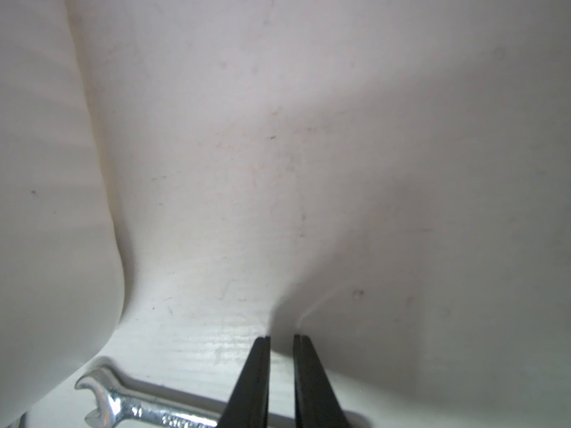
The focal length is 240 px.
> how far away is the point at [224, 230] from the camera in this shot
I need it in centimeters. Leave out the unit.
9.6
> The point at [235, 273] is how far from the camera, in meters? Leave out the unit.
0.097
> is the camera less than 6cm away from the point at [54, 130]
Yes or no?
No.
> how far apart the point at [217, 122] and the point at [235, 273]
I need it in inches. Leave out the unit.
2.2
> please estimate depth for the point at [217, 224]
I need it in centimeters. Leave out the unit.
9.6
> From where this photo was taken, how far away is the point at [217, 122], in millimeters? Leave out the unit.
91
